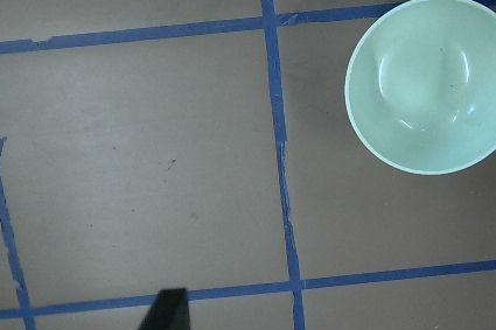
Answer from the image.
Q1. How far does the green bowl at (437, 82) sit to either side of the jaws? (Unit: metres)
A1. I'd say 0.093 m right.

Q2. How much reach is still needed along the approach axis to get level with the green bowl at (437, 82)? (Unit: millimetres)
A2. 300 mm in the pointing direction.

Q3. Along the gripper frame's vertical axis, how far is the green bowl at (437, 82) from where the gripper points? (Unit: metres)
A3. Shift 0.042 m up.

